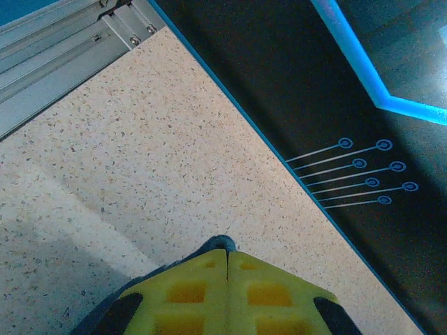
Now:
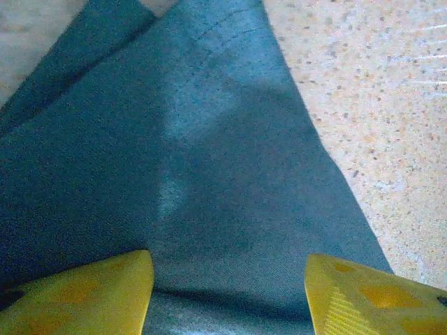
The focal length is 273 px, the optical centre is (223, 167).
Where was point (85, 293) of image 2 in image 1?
on the gripper
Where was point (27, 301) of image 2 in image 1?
on the gripper
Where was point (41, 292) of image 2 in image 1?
on the gripper
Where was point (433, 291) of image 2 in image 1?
on the gripper
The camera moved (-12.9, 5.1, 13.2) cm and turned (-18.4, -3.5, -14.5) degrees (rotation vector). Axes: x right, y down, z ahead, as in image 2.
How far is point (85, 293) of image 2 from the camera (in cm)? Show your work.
Same point in image 1: it moves with the camera, so can't triangulate
Depth by eye ≈ 7.0 cm
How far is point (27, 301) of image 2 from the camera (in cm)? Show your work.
Same point in image 1: it moves with the camera, so can't triangulate
Depth by eye ≈ 6.1 cm
